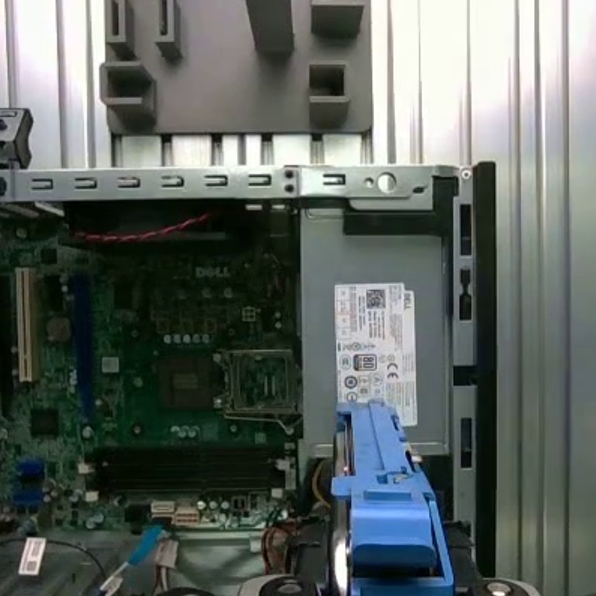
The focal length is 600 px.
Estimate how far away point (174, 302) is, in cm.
45.4
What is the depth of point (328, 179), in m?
0.300
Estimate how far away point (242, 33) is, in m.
0.458
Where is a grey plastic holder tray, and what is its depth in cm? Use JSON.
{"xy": [224, 47], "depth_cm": 45.8}
